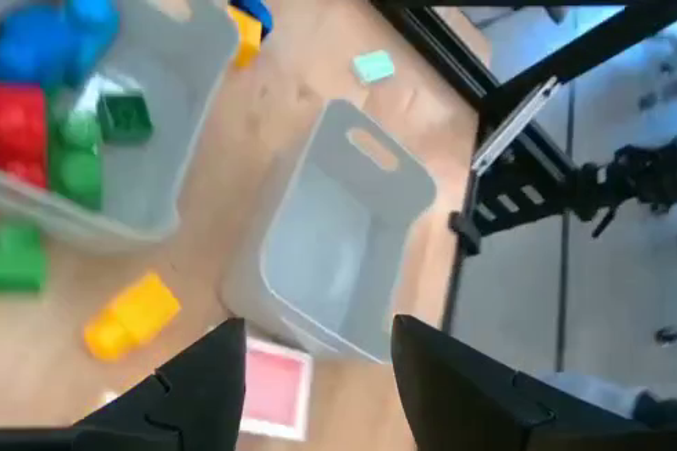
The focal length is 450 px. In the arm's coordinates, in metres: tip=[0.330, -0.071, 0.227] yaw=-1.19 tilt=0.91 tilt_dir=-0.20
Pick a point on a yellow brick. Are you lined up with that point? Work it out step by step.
Yellow brick: pixel (131, 316)
Where the gripper would land if it went straight down: (89, 389)
Gap right in the image ≈ 0.012 m
Gap up in the image ≈ 0.043 m
Image right, in the arm's axes = (cos(yaw), sin(yaw)) = (cos(-1.19), sin(-1.19)) = (0.372, -0.928)
Image up, in the arm's axes = (-sin(yaw), cos(yaw)) = (0.928, 0.372)
Move = gap right × image right + gap up × image up = 0.012 × (0.372, -0.928) + 0.043 × (0.928, 0.372) = (0.044, 0.005) m
New position = tip + move = (0.330, -0.071) + (0.044, 0.005) = (0.374, -0.066) m
Distance to move = √(0.044² + 0.005²) = 0.044 m
Lined up (within 0.02 m)? 0.044 ≥ 0.02, so no
